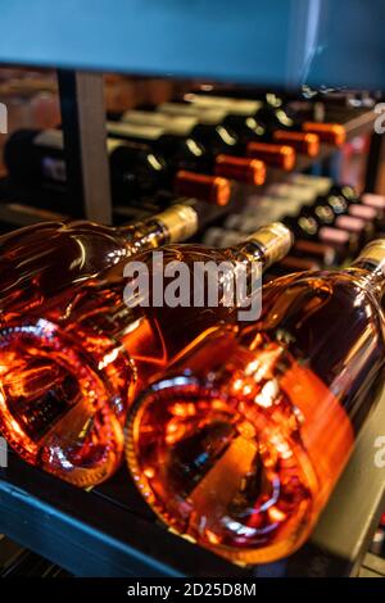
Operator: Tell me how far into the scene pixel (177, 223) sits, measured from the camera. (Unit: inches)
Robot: 30.7 in
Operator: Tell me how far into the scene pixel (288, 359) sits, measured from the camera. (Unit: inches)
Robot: 23.6 in
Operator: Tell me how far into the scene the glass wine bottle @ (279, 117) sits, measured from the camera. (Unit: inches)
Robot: 50.7 in
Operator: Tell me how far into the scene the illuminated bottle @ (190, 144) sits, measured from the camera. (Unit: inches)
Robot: 44.3 in
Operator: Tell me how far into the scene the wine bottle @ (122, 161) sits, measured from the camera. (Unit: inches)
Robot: 42.2 in
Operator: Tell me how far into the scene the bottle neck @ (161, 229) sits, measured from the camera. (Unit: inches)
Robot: 30.3 in
